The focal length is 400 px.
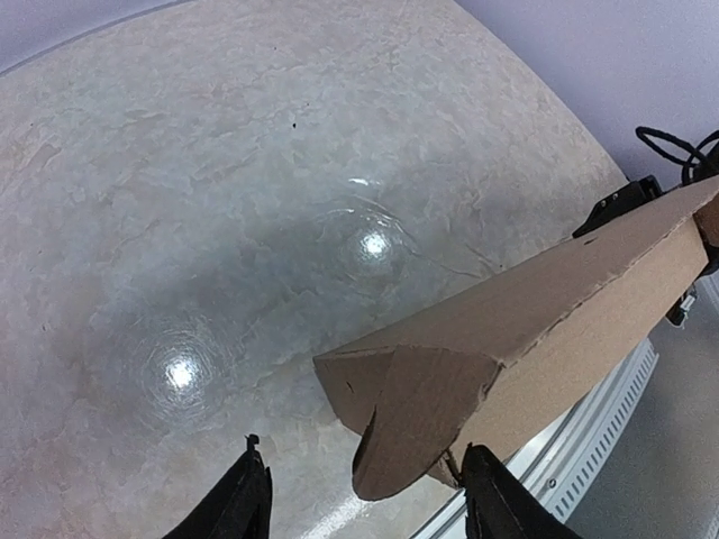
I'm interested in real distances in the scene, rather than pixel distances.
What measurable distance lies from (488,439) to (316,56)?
1.637ft

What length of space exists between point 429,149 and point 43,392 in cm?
47.7

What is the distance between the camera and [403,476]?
0.337ft

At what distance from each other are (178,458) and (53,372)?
129mm

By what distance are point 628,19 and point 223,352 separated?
802 mm

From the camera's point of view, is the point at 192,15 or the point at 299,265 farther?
the point at 192,15

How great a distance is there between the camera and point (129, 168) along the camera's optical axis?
340 mm

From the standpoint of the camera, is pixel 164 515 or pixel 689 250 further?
pixel 164 515

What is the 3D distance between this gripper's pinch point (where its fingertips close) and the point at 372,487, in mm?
28

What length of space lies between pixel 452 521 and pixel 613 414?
250 mm

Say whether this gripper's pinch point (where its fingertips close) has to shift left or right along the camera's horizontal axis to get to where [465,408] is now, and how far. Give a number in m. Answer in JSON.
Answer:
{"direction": "right", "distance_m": 0.024}

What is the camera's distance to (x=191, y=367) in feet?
0.962

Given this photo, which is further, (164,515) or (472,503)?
(164,515)

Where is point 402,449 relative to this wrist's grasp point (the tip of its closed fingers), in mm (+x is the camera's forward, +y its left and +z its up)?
(13, -11, -1)

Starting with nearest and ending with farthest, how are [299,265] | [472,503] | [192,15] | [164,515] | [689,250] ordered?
1. [472,503]
2. [689,250]
3. [164,515]
4. [299,265]
5. [192,15]

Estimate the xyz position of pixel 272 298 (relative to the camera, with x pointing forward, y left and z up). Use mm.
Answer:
(336, 76, -24)

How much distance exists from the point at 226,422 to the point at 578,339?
256mm

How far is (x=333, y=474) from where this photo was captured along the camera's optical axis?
29.2 centimetres

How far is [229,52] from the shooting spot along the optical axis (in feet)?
1.432

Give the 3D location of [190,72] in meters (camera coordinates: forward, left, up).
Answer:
(0.407, 0.205, 0.238)

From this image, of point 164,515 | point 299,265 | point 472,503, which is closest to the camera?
point 472,503

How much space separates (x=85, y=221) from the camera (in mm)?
307

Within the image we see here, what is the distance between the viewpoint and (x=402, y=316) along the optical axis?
365mm

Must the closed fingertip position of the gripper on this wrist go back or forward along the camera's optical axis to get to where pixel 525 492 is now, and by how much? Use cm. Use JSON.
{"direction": "back", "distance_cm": 2.7}

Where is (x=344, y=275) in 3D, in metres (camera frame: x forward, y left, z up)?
(0.364, 0.015, -0.005)

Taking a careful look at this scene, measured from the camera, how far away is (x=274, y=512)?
0.266m

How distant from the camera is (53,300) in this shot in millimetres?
273
